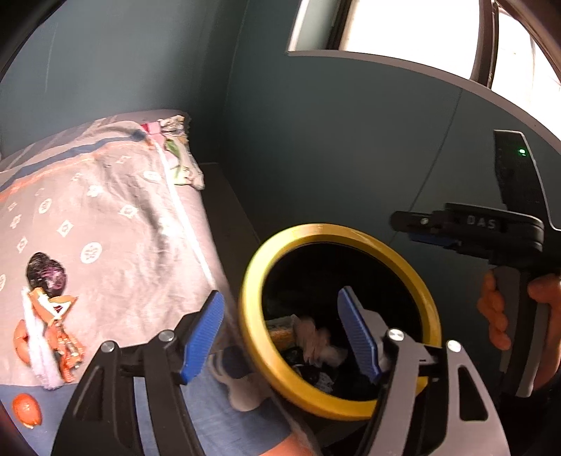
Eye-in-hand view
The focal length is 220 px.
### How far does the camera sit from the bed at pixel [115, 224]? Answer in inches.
12.4 inches

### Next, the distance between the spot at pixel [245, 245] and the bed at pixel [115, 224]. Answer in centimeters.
72.3 centimeters

